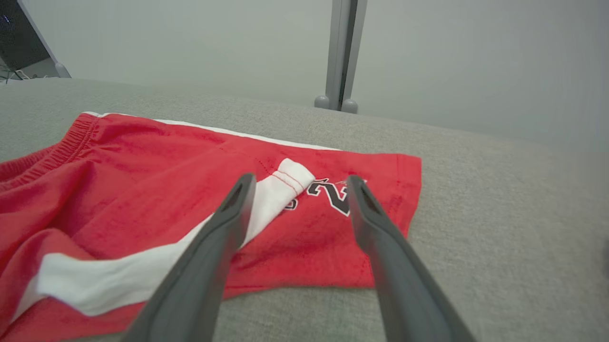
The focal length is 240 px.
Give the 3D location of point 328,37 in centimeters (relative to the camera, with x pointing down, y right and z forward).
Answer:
(-28.0, 5.3, 50.0)

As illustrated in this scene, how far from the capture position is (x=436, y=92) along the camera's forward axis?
504 millimetres

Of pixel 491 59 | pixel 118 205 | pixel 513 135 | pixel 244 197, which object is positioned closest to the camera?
pixel 244 197

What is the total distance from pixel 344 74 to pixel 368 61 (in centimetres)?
6.4

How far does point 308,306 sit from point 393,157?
123mm

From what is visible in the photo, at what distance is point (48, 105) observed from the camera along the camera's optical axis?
30.2 cm

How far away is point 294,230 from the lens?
0.430ft

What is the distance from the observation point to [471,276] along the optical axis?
0.461 feet

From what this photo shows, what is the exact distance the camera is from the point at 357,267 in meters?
0.133

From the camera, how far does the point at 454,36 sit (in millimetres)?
431

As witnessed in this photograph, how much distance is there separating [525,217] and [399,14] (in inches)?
16.64

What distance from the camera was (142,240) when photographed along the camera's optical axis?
14.0cm

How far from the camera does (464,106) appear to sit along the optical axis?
0.502m

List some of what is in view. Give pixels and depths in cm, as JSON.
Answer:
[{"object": "grey post", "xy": [339, 52], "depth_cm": 51.3}]

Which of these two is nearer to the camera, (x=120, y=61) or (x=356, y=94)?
(x=356, y=94)

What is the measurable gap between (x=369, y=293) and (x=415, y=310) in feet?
0.276

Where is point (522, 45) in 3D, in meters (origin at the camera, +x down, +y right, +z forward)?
(-0.222, 0.396, 0.403)

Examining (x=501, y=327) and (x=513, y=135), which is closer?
(x=501, y=327)
